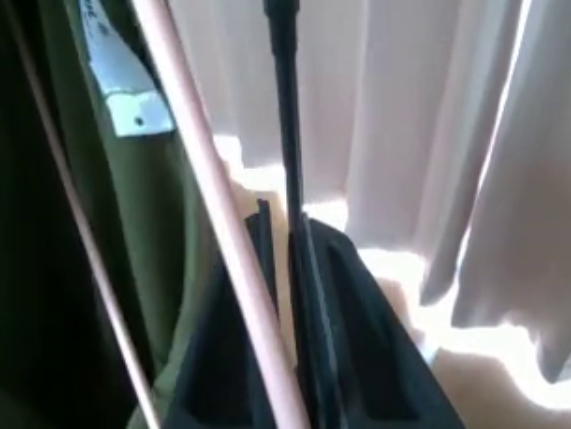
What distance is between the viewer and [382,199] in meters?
1.105

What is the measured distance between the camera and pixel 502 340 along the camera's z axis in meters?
1.125

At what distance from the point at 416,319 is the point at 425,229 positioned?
0.647 feet

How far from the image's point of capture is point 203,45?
3.895 feet

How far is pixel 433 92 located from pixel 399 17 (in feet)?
0.387

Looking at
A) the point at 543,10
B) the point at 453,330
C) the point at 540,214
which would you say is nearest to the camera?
the point at 543,10

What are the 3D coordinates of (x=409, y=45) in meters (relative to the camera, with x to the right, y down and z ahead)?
(0.160, -0.220, 0.835)

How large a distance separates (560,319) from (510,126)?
1.249 ft

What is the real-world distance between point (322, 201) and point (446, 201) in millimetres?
320

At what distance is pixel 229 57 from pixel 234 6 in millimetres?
125

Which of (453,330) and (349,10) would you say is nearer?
(349,10)

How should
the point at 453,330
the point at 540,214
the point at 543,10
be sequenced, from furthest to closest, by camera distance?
the point at 453,330 → the point at 540,214 → the point at 543,10

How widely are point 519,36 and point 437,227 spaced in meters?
0.403

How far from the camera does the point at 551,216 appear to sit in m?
0.886

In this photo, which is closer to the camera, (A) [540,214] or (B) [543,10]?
(B) [543,10]

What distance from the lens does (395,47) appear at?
849 mm

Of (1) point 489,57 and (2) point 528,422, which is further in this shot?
(2) point 528,422

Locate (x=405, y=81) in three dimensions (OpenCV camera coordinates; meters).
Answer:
(0.164, -0.183, 0.879)

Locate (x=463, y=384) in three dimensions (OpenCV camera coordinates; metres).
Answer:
(0.313, 0.304, 1.087)

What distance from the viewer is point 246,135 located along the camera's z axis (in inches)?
51.48

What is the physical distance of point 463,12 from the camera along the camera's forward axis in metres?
0.768

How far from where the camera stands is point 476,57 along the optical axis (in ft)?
2.632

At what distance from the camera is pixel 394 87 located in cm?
90.4
